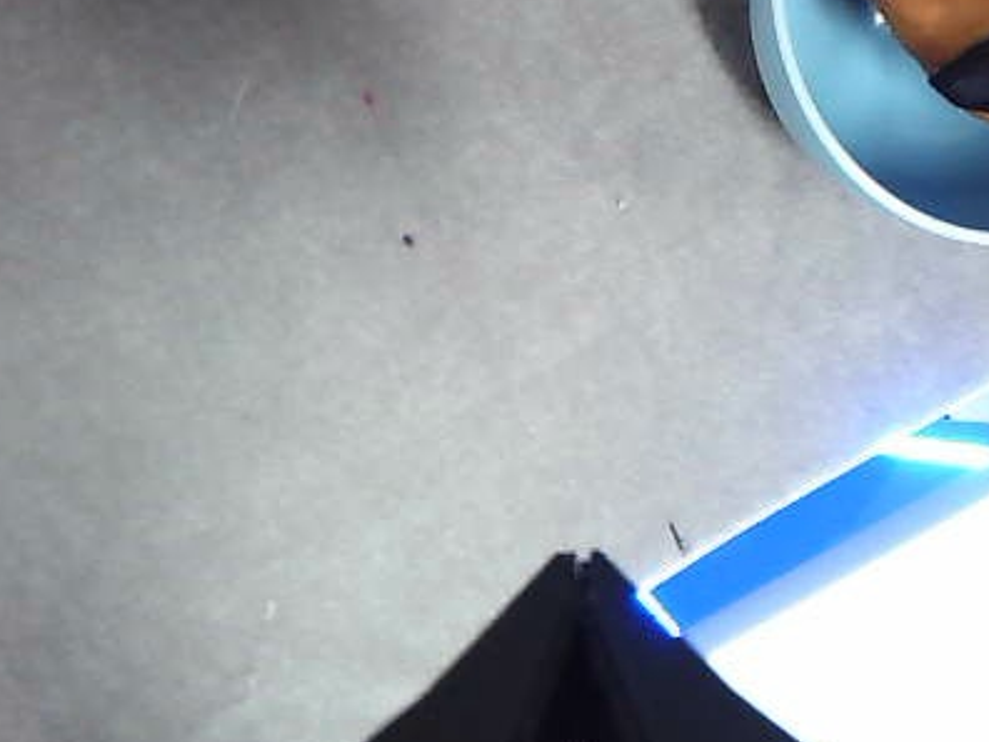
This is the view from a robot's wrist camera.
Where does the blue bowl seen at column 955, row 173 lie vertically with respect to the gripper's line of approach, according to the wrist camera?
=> up: 1.3 cm
